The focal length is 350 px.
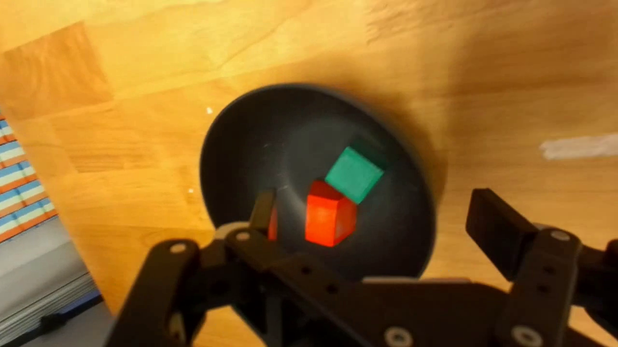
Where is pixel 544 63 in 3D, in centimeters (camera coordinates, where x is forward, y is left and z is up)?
(20.1, -13.2, 6.3)

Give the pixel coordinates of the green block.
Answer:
(355, 174)

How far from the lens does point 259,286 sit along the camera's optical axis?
3.92 inches

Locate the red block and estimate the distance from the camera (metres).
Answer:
(330, 217), 0.267 metres

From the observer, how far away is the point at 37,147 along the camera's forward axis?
18.37 inches

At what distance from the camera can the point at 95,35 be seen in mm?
333

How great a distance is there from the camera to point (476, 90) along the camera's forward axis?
8.71 inches

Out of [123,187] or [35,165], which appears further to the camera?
[35,165]

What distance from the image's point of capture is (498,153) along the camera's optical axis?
0.232 m

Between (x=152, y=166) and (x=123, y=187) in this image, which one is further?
(x=123, y=187)

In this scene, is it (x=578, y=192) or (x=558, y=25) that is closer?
(x=558, y=25)

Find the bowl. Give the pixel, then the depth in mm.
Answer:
(300, 121), 274 mm

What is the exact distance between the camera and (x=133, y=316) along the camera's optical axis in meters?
0.081

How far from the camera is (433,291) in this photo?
93 mm

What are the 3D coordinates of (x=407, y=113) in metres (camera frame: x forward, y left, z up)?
(0.245, -0.066, 0.042)

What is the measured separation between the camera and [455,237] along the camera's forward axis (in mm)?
272

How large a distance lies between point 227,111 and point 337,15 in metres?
0.097

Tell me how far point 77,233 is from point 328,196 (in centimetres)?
43.9

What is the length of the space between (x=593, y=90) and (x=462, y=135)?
71mm

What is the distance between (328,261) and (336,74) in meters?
0.150
